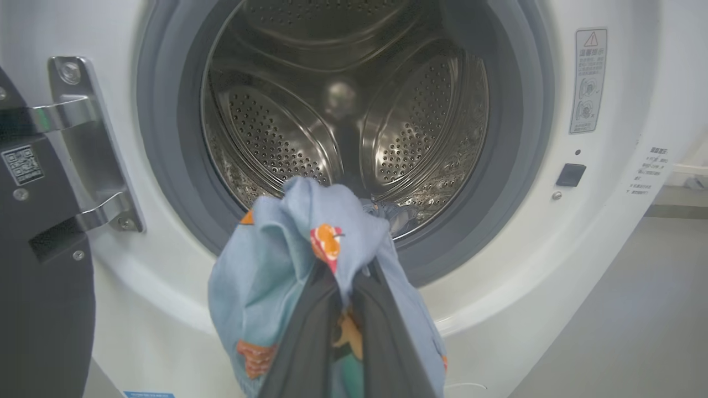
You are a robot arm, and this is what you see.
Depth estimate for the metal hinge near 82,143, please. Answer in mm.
181mm.
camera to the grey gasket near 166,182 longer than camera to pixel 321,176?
No.
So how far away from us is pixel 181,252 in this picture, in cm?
24.8cm.
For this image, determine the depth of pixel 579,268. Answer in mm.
281mm.
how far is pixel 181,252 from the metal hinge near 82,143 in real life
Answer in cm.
11.7cm.
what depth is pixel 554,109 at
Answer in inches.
8.5in.
